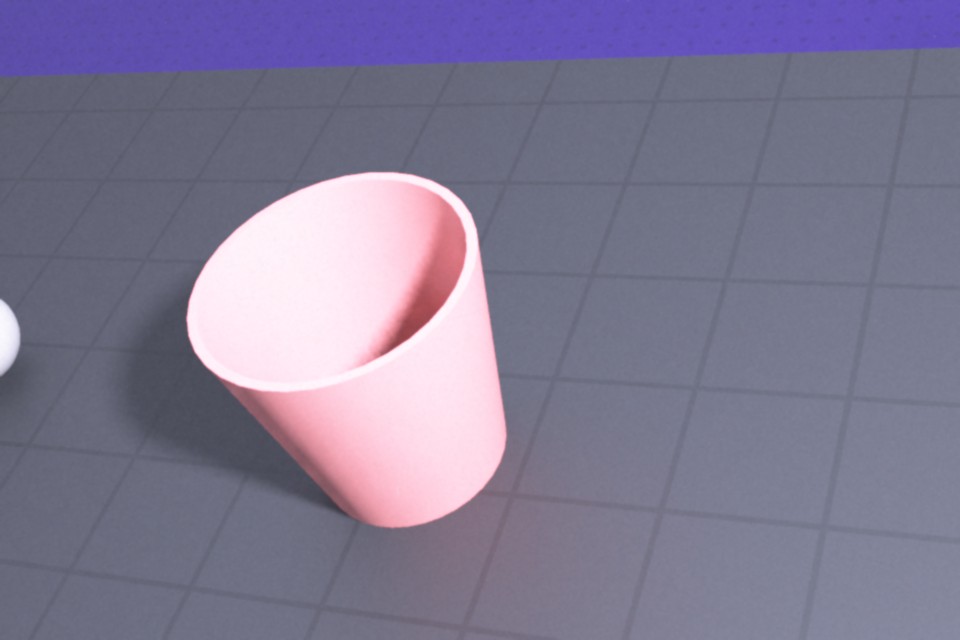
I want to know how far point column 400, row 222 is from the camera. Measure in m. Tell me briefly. 0.457m, roughly.
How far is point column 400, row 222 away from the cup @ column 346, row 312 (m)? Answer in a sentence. The distance is about 0.041m.
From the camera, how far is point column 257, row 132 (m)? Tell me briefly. 0.636m from the camera.
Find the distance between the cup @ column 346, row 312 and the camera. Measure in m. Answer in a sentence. It's 0.479m away.
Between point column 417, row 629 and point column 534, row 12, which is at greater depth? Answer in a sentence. It would be point column 534, row 12.
